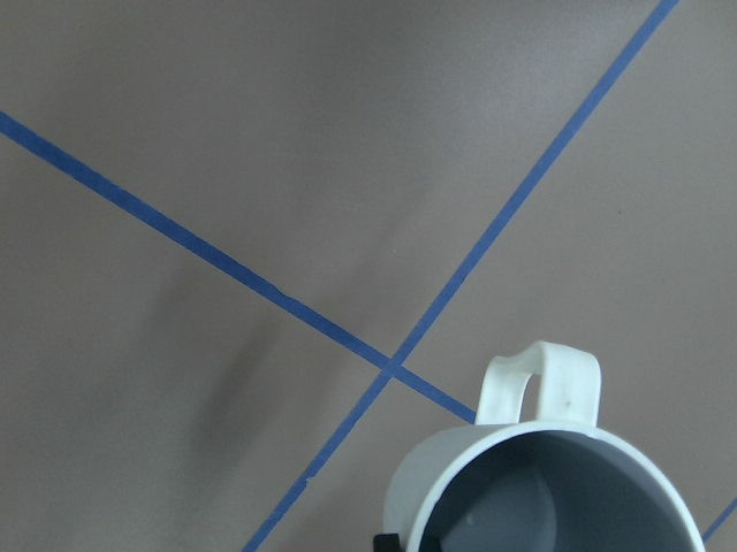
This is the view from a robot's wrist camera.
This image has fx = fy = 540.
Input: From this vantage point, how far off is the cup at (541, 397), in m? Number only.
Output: 0.170
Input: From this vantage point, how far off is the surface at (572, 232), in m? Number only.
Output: 0.380
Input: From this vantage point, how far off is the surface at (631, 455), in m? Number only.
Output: 0.173
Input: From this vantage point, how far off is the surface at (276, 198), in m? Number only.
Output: 0.323
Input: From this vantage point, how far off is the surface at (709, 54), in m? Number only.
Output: 0.364
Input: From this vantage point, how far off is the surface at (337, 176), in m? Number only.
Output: 0.328
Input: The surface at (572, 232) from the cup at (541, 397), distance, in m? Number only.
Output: 0.239
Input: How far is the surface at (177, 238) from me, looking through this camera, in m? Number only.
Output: 0.316
